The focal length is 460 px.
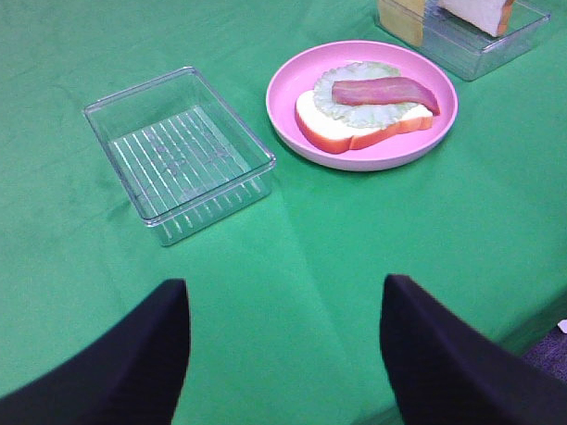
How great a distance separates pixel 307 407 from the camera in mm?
342

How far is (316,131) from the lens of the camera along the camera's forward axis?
1.598ft

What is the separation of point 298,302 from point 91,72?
43.8cm

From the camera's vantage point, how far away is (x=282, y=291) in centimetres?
40.0

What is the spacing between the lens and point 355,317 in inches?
15.04

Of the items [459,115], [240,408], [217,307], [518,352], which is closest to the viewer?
[240,408]

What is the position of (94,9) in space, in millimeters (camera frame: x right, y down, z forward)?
(-303, -324, 721)

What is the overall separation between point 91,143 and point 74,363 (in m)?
0.493

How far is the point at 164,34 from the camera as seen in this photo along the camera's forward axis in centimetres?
66.4

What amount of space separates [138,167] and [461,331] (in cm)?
45.6

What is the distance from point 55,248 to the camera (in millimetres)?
438

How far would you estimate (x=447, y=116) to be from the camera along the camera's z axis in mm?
498

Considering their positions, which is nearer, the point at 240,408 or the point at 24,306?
the point at 240,408

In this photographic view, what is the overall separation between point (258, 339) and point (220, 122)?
25.5 cm

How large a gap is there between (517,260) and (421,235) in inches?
3.25

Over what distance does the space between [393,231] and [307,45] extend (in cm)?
32.5

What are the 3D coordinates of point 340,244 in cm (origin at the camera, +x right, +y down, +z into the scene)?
(5.3, 3.0, 42.5)

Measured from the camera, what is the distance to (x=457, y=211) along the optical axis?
442mm

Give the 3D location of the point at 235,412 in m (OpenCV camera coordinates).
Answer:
(-0.035, 0.145, 0.342)

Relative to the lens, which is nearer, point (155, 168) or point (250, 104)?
point (155, 168)

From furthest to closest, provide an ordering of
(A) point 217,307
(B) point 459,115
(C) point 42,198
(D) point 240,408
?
(B) point 459,115
(C) point 42,198
(A) point 217,307
(D) point 240,408

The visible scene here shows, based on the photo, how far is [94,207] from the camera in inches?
18.35

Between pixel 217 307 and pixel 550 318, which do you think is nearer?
pixel 217 307
